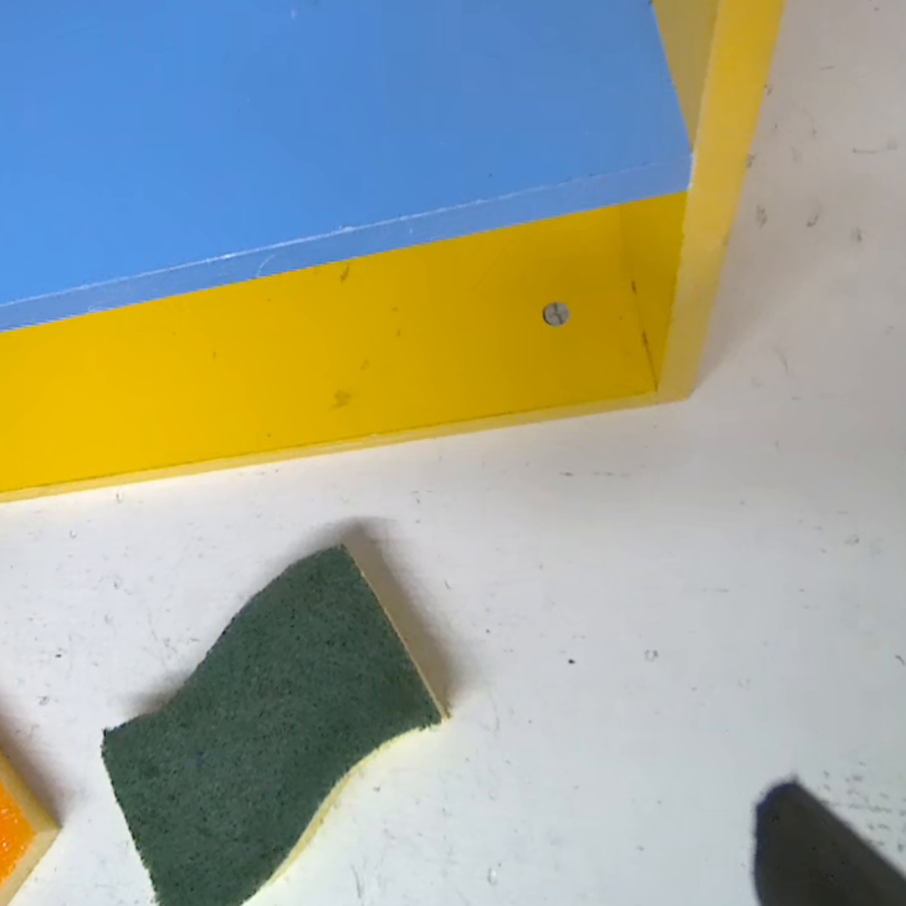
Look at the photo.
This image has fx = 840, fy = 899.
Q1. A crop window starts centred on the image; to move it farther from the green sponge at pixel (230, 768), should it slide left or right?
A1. right

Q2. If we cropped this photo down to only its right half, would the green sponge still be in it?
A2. no

